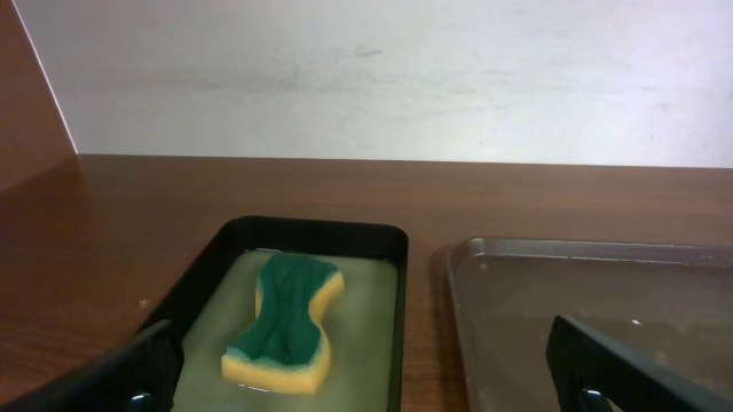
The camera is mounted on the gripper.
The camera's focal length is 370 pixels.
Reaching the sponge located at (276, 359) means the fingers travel 6 cm to the left, 13 cm down and 11 cm forward.
